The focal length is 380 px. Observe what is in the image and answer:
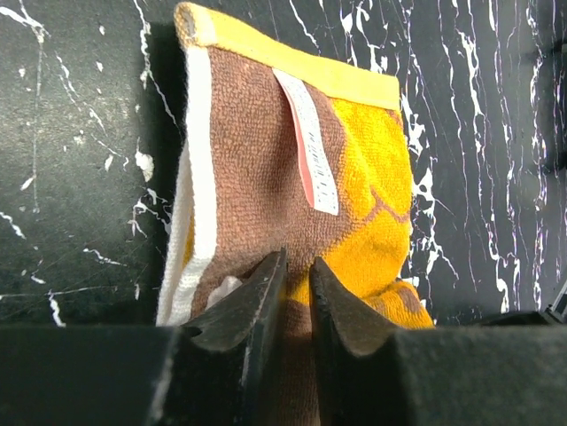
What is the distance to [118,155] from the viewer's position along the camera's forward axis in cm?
11.8

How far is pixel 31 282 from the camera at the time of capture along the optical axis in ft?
0.344

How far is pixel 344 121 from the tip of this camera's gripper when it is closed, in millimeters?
66

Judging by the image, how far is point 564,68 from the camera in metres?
0.467

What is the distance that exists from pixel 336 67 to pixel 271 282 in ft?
0.347

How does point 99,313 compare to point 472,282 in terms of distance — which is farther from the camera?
point 472,282

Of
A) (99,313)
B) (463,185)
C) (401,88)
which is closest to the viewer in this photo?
(99,313)

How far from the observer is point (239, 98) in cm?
12.5

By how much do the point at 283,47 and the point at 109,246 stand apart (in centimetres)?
9.2

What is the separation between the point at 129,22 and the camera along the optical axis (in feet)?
0.390

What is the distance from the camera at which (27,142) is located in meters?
0.103

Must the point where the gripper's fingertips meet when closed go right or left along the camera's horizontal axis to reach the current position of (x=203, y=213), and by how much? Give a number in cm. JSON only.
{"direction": "left", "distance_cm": 2.9}

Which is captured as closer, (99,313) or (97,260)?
(99,313)

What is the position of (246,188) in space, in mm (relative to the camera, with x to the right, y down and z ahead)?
(-12, -8, 130)

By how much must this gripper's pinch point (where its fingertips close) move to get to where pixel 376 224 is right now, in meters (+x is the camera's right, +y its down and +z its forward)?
(0.037, -0.015, 0.024)

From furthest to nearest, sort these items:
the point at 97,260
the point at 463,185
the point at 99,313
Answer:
the point at 463,185, the point at 97,260, the point at 99,313

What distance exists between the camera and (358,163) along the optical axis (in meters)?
0.165

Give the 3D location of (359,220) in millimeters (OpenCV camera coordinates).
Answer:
(33, 3, 166)

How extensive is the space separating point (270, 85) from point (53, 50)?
0.064 meters

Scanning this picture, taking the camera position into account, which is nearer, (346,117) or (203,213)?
(203,213)

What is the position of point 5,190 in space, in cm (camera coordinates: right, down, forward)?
(-7.1, -0.6, 10.0)

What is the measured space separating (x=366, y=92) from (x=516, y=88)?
0.849ft

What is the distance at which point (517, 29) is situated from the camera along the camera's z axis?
13.70 inches

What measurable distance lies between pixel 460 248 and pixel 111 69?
0.848ft

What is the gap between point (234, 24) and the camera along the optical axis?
12.6cm

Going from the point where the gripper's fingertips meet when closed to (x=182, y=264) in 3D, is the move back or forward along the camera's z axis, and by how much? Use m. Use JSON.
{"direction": "back", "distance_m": 0.028}

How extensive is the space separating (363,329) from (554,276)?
1.754 ft
